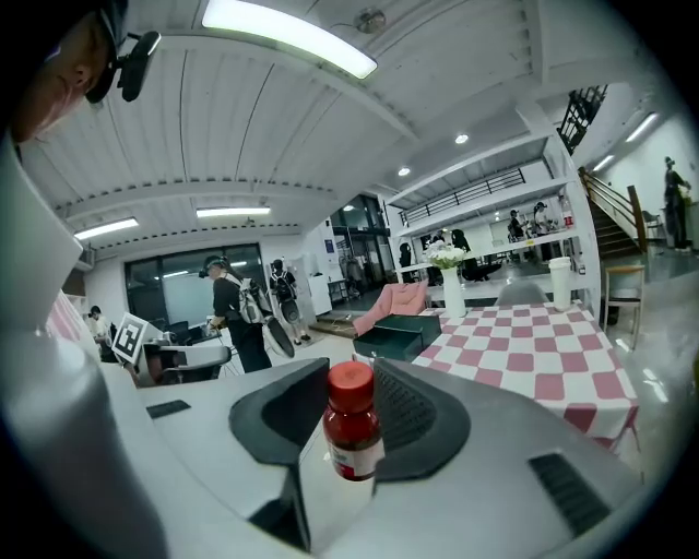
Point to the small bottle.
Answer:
(352, 432)

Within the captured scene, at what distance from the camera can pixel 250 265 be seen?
4.067 meters

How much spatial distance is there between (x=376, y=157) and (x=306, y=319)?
3.883 metres

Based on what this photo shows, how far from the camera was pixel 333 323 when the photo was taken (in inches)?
144.47

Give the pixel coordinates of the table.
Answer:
(523, 356)

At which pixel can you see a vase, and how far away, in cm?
(451, 293), 71.5 cm

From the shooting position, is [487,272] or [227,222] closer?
[487,272]

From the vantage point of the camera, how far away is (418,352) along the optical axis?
49.1 centimetres

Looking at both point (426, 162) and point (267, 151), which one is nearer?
point (267, 151)

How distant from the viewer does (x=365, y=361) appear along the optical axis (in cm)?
56.4

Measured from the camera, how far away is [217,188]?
1.870 metres

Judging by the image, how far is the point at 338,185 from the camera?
10.027 feet

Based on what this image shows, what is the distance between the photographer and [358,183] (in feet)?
9.379

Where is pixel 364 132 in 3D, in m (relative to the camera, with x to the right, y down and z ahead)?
(0.177, -1.982, 1.806)

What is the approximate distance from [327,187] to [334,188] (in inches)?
7.48

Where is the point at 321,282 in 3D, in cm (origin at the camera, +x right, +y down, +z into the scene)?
(-82.1, 11.0, 453.0)

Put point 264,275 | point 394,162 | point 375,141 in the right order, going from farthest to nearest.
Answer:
point 264,275, point 394,162, point 375,141

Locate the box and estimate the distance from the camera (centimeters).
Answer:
[398,332], 60.2 centimeters

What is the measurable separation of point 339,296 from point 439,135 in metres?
4.717

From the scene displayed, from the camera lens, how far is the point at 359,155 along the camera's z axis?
228.8 centimetres

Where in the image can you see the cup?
(560, 282)

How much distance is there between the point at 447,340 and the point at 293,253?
4.629 metres
